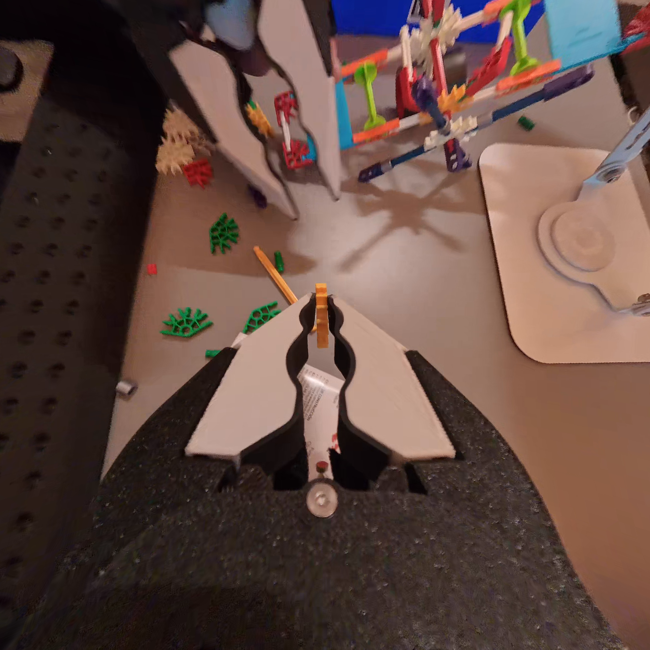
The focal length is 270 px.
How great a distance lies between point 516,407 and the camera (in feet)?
0.727

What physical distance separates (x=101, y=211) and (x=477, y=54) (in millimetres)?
431

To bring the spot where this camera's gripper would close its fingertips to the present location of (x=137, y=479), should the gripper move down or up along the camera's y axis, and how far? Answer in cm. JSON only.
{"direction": "down", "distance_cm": 4.8}

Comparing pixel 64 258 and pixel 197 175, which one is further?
pixel 197 175

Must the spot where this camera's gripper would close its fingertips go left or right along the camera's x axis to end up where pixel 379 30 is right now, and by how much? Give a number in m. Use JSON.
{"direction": "right", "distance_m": 0.061}

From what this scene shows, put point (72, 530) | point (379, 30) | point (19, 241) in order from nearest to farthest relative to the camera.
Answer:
point (72, 530)
point (19, 241)
point (379, 30)

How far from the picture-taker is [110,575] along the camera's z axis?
0.138ft

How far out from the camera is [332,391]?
19.8cm

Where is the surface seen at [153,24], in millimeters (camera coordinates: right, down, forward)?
(-82, -144, 131)

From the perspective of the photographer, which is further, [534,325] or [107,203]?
[534,325]

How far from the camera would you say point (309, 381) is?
0.650ft

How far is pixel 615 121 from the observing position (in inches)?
12.26

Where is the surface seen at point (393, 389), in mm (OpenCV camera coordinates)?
(20, 19, 80)

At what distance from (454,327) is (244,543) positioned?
228 mm

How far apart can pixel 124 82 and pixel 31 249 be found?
0.548ft

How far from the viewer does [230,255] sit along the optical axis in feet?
0.756

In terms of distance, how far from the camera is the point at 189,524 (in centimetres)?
4.8

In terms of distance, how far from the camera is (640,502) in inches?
8.35

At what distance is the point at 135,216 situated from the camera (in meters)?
0.218

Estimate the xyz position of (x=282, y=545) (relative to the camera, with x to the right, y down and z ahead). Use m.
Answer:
(-0.007, 0.037, 0.045)

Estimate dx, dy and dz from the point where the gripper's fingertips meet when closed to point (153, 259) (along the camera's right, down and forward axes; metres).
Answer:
(-0.141, -0.039, 0.070)

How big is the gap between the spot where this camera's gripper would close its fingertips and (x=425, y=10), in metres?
0.237

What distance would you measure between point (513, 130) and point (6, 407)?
495 mm

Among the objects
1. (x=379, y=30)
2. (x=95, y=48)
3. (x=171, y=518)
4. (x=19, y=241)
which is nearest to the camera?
(x=171, y=518)

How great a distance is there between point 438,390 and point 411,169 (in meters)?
0.263

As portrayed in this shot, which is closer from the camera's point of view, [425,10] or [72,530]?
[72,530]

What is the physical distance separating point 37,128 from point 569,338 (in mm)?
475
